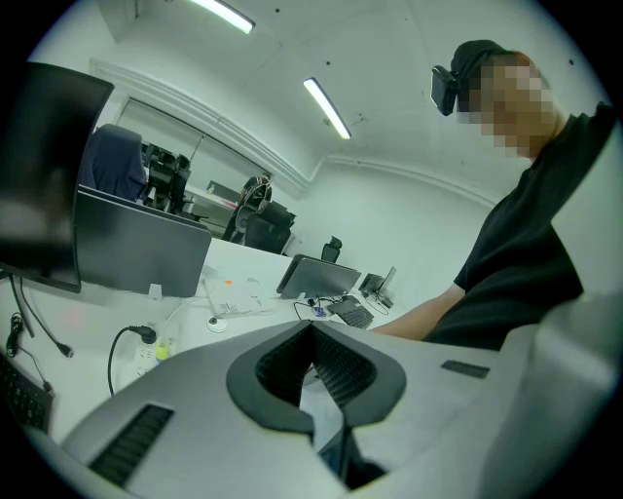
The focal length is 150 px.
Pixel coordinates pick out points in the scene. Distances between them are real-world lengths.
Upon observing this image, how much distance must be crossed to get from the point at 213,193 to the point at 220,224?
0.808 meters

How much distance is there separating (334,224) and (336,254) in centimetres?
90.1

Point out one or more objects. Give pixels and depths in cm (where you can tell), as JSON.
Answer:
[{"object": "monitor", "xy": [136, 258]}, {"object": "laptop", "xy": [316, 279], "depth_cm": 83.0}]

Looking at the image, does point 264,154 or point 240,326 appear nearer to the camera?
point 240,326

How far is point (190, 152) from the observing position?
209.9 centimetres

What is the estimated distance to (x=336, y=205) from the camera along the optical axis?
332.3 centimetres

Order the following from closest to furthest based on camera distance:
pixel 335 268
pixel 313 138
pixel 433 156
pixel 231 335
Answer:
pixel 231 335 < pixel 335 268 < pixel 433 156 < pixel 313 138

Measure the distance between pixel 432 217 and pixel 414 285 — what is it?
1.183m

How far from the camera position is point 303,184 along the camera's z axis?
3910mm

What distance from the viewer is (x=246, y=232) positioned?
1264mm

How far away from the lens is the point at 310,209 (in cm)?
380.0

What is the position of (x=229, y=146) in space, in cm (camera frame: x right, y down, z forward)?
(-172.4, -218.9, 251.1)

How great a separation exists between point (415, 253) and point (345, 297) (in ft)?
5.785

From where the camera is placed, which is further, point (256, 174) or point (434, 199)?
point (256, 174)

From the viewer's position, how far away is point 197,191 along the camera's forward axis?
212.2 cm

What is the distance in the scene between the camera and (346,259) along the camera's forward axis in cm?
290.9

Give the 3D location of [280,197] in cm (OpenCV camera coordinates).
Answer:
(-80.3, -141.4, 378.5)

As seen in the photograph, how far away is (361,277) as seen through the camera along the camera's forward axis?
2624 mm
